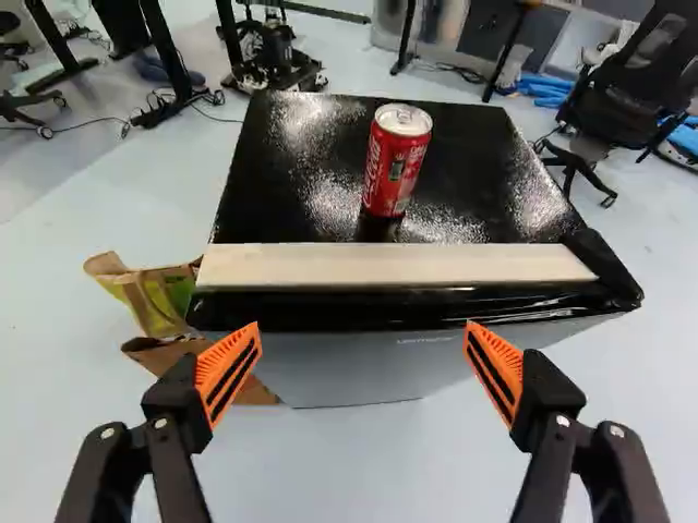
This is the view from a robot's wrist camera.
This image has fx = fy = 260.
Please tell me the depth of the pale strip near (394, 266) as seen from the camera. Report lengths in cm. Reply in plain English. Along the camera's viewing axis, the pale strip near (394, 266) is 27.7 centimetres out.
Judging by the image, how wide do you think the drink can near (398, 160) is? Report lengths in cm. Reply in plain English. The true width of the drink can near (398, 160) is 5.7 centimetres.
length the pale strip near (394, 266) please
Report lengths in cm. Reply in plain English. Judging from the image, the pale strip near (394, 266) is about 42.4 centimetres long.
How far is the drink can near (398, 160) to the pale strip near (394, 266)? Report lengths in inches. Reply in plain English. The direct distance between the drink can near (398, 160) and the pale strip near (394, 266) works out to 4.1 inches.
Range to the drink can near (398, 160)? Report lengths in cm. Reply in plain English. The drink can near (398, 160) lies at roughly 24.8 centimetres from the camera.
